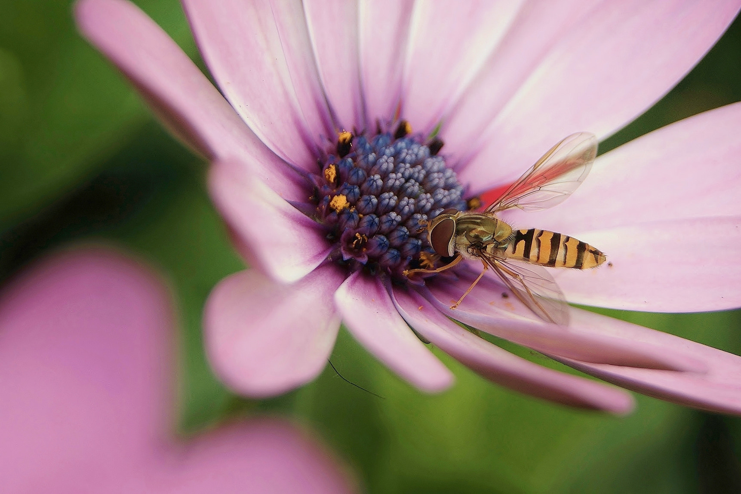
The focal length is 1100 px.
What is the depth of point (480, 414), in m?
0.075
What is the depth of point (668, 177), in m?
0.070
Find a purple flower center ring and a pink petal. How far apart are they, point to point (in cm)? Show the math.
Purple flower center ring: pixel (382, 198), depth ≈ 7.1 cm
Pink petal: pixel (714, 164), depth ≈ 6.9 cm
Gap in the image plane ≈ 2.1 cm
Depth gap = 7.1 - 6.9 = 0.2 cm
Total distance = √(gap in the image plane² + depth gap²) = √(2.1² + 0.2²) = 2.1 cm
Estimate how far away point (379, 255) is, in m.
0.068
